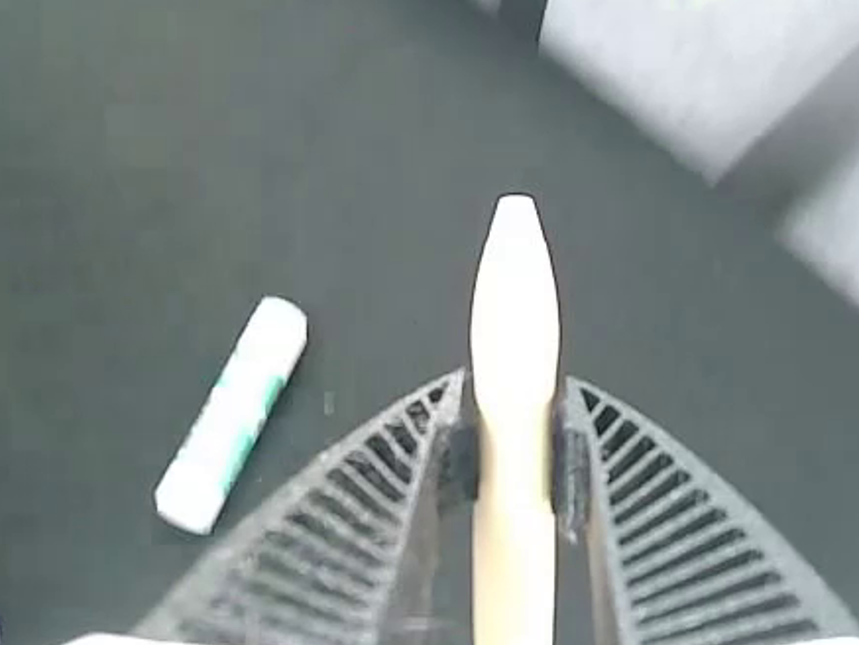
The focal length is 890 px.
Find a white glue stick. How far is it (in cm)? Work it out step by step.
Pixel: (193, 488)
Opposite edges: (175, 523), (289, 303)
Size in pixels = sqrt((289 - 175)^2 + (523 - 303)^2) = 248 px
Physical size ≈ 9.5 cm
Depth = focal length * physical size / size in pixels = 890 * 9.5 / 248 = 34.1 cm
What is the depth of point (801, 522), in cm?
38.7
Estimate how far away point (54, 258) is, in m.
0.36
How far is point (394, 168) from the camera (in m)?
0.42
